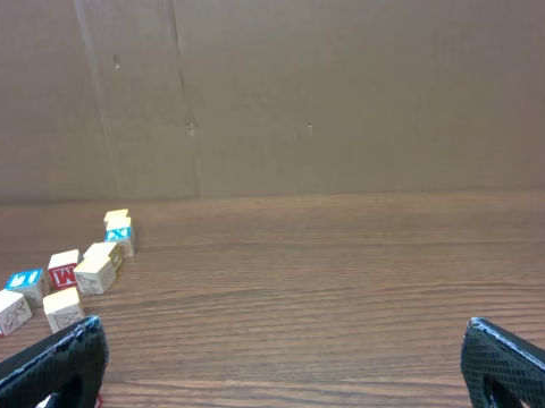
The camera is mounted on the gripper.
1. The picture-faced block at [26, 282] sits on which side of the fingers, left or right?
left
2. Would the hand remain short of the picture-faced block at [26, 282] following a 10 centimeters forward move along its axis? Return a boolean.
true
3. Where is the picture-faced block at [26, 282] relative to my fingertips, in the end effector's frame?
left: 27.3 centimeters, down: 16.8 centimeters, forward: 24.4 centimeters
